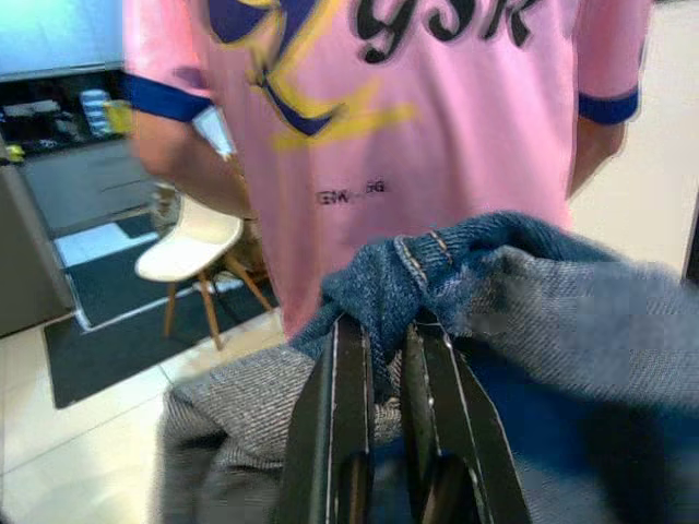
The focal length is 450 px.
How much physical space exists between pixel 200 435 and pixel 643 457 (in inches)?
4.02

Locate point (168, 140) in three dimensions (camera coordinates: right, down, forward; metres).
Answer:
(-0.165, -0.109, 0.401)

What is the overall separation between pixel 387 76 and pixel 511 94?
0.087 metres

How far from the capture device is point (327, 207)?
0.360 m

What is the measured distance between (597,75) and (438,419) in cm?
41.7

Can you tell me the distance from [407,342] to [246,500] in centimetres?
5.2

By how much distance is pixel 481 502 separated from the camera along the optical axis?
0.204 feet

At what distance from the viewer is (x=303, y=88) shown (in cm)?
31.8

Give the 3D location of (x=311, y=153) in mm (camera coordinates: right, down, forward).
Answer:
(-30, -82, 340)

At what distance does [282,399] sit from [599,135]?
450 millimetres

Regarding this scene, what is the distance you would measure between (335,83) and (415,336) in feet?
0.857

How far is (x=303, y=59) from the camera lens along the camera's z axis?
12.12 inches

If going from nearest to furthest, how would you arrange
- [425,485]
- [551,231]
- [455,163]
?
[425,485], [551,231], [455,163]

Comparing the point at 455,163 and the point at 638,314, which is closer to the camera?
the point at 638,314

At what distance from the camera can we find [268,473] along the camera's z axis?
0.323 ft

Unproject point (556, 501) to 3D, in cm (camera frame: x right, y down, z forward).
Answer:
(4.8, 5.6, 10.2)

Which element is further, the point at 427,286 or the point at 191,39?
the point at 191,39

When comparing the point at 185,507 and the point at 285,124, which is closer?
the point at 185,507

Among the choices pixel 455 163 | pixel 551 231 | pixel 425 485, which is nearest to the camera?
pixel 425 485

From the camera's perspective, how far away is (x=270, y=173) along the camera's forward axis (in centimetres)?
39.1

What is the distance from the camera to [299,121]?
335 millimetres

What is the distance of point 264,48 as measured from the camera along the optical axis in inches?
12.50

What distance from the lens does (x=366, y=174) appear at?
340 mm
